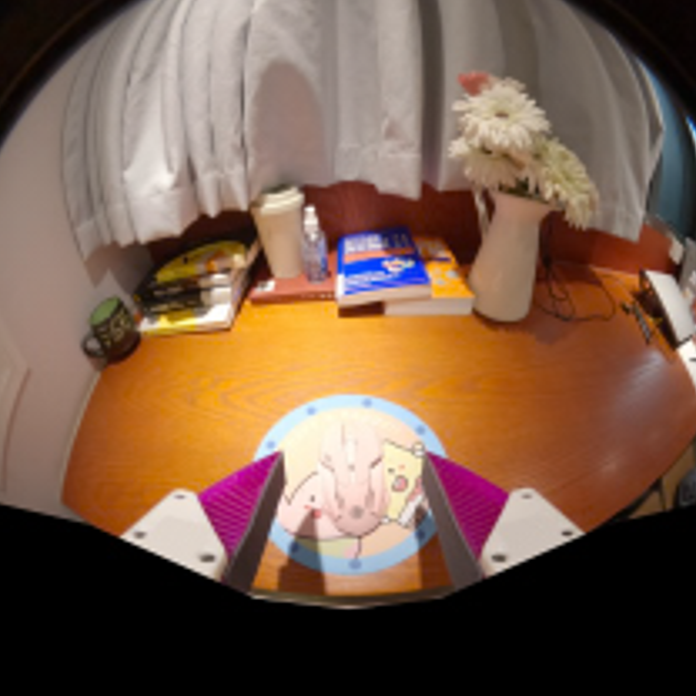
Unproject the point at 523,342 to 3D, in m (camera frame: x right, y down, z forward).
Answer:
(0.282, -0.007, 0.410)

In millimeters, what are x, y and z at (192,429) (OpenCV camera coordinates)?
(-208, 110, 341)

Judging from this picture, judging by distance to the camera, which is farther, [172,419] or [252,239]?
[252,239]

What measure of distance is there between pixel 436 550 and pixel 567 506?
17.2cm

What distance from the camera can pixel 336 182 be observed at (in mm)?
469

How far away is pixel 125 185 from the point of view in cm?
27.2

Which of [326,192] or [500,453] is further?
[326,192]

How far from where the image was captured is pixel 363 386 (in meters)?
0.38

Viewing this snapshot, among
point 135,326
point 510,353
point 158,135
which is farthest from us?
point 135,326

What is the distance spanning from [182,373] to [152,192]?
11.01 inches

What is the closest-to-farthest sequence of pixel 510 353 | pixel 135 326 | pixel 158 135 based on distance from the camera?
pixel 158 135
pixel 510 353
pixel 135 326

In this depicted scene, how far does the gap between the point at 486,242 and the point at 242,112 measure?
417 mm

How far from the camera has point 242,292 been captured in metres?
0.52

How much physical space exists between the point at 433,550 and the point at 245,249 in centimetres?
51.9

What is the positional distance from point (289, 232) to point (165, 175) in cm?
22.7

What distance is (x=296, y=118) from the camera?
1.078ft

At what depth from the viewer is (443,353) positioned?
40.9 cm

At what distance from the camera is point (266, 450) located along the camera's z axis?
0.32 metres

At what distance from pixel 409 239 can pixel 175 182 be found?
41.9 cm

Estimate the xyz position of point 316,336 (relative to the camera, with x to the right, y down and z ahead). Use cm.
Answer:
(-4.9, -1.8, 44.8)

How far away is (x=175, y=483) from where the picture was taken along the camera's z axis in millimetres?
287

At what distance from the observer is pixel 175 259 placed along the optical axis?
50.3 cm

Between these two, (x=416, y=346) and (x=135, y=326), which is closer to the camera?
(x=416, y=346)
